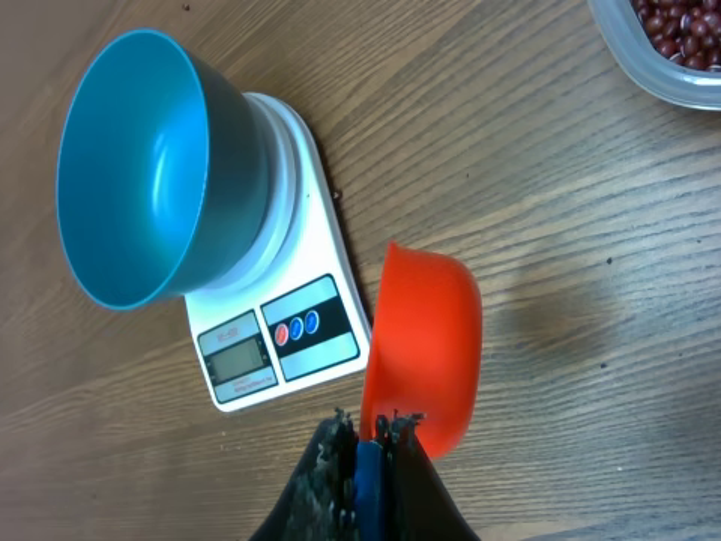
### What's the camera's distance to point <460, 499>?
Approximately 27.4 centimetres

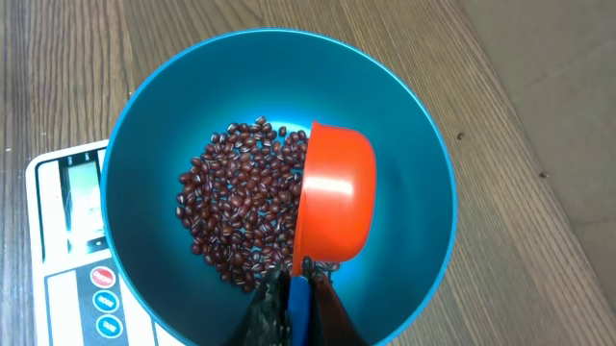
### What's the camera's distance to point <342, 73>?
Approximately 19.0 centimetres

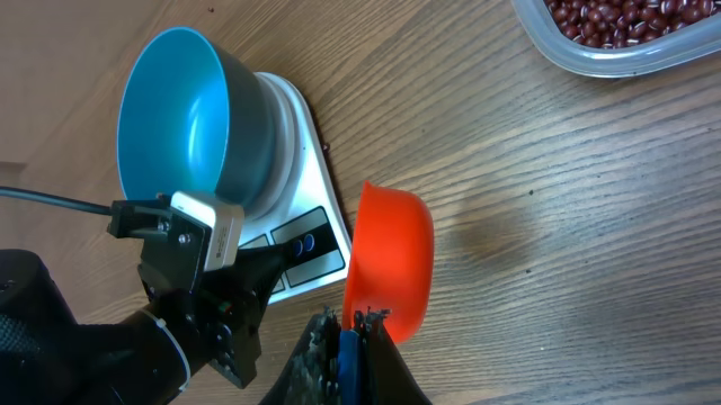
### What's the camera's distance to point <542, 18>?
Approximately 17.1 centimetres

